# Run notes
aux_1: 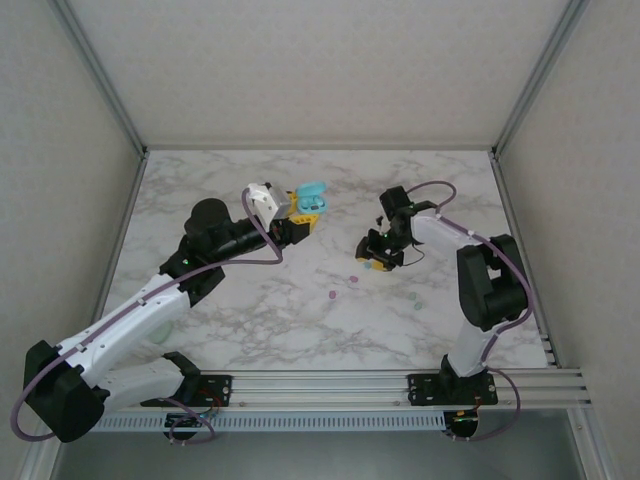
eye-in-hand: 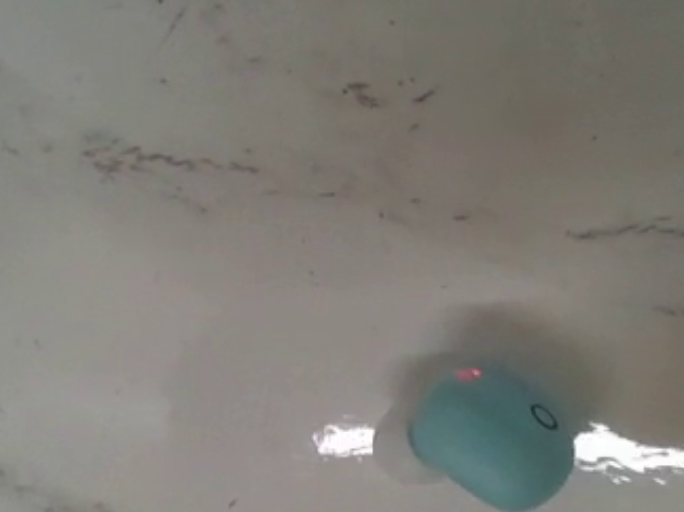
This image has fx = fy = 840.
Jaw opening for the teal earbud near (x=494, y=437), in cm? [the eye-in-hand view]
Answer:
2.1 centimetres
